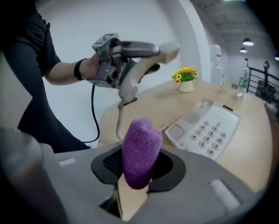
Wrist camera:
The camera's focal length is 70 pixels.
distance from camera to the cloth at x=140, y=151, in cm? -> It's 6.8 cm away.
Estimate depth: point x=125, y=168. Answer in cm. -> Looks like 6.9 cm.
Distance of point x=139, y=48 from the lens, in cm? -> Around 10.3 cm.
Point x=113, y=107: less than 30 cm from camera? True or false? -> False.
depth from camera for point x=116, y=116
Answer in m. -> It's roughly 0.444 m from the lens.
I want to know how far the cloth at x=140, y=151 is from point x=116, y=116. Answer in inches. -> They're about 16.2 in apart.
